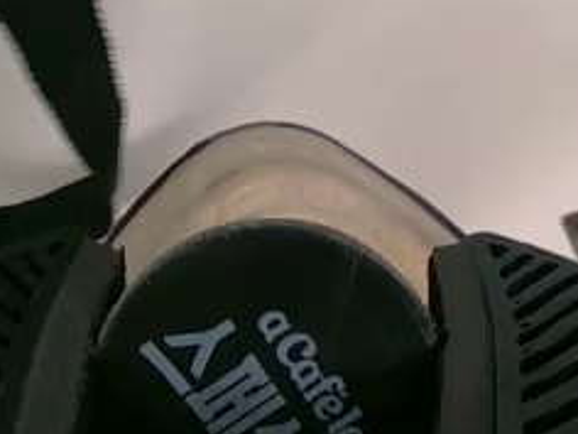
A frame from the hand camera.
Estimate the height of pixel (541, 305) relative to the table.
It's 26.1 cm up.
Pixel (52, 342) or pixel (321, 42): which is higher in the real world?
It's pixel (52, 342).
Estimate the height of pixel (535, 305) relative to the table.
Its height is 26.1 cm.
